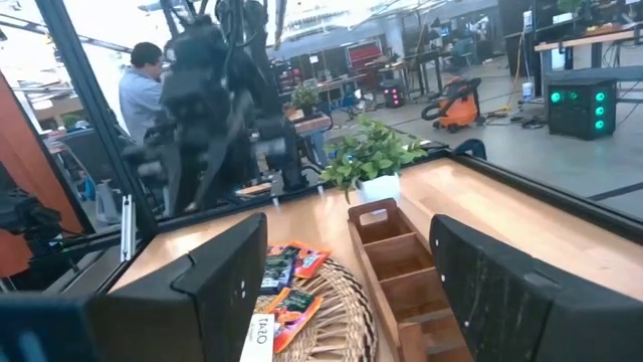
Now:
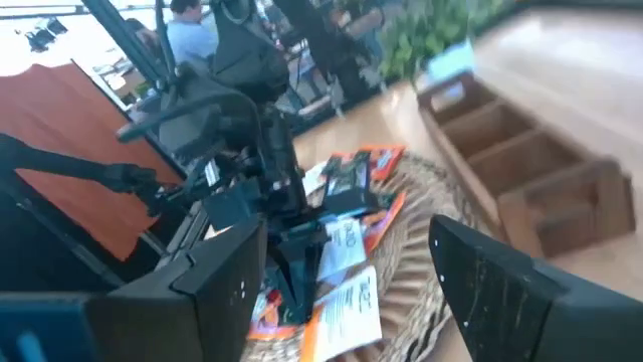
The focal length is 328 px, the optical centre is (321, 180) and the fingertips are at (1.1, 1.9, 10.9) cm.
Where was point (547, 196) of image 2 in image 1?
[438, 327]
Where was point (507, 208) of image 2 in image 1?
[406, 333]
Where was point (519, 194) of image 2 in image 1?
[417, 323]
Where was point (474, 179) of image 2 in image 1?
[383, 299]
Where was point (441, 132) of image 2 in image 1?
[363, 249]
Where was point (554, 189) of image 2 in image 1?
[444, 322]
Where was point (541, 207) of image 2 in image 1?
[432, 335]
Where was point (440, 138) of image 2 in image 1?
[361, 254]
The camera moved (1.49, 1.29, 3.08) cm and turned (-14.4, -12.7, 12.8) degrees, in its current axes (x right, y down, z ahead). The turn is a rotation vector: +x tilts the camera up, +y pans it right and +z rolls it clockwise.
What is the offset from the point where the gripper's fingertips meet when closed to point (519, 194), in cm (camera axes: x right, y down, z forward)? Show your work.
Match in image 1: (417, 323)
Lens distortion: small, but there's too little parallax to triangulate reliably
Estimated depth ≈ 20.0 cm
Right of the camera ≈ 12.3 cm
Down from the camera ≈ 0.9 cm
From the fingertips = (right, down, depth) - fingertips = (12.3, 0.9, 20.0) - (1.1, 1.9, 10.9) = (11.2, -1.0, 9.1) cm
Between the fingers? no
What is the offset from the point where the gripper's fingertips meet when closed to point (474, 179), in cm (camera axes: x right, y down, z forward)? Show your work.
Match in image 1: (383, 299)
Lens distortion: small, but there's too little parallax to triangulate reliably
Estimated depth ≈ 25.2 cm
Right of the camera = (x - centre x) * depth / focal length = (474 - 321) * 25.2 / 328 = 11.8 cm
Down from the camera = (y - centre y) * depth / focal length = (179 - 180) * 25.2 / 328 = -0.1 cm
From the fingertips = (right, down, depth) - fingertips = (11.8, -0.1, 25.2) - (1.1, 1.9, 10.9) = (10.7, -2.0, 14.3) cm
Between the fingers? no
